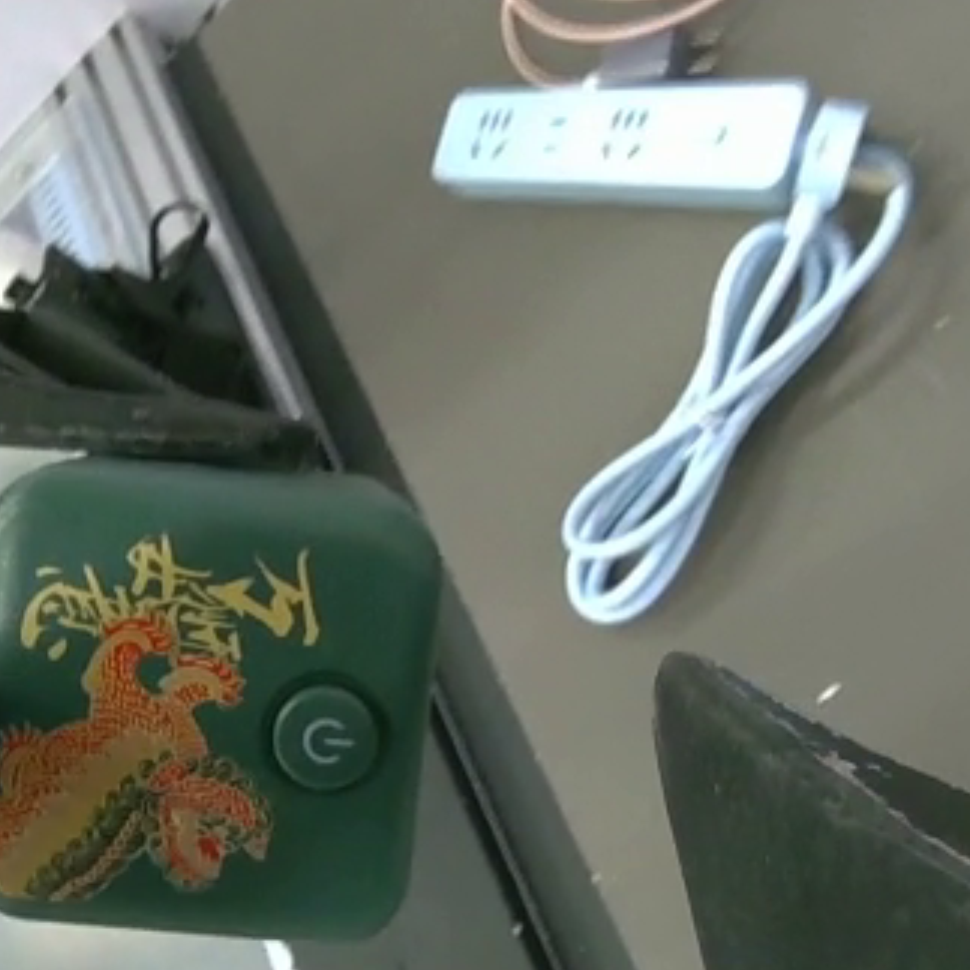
the depth move for the white power strip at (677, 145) to reach the round power button, relative to the camera, is closer
to line up with the gripper, the white power strip should go in the frame to the left.
Since the white power strip won't move, the round power button must go to the right in the image to meet it.
For the round power button versus the white power strip in the camera frame, the vertical direction is down.
